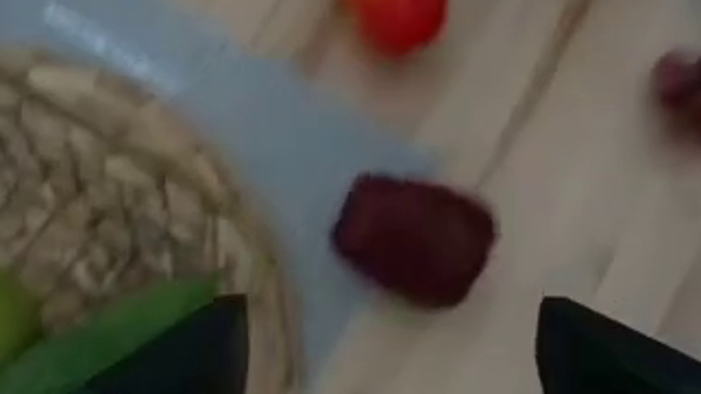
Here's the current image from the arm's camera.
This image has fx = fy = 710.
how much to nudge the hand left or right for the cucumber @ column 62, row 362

left 13.6 centimeters

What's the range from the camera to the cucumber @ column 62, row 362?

approximately 31.6 centimeters

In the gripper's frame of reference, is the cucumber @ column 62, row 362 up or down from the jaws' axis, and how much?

down 11.5 centimeters

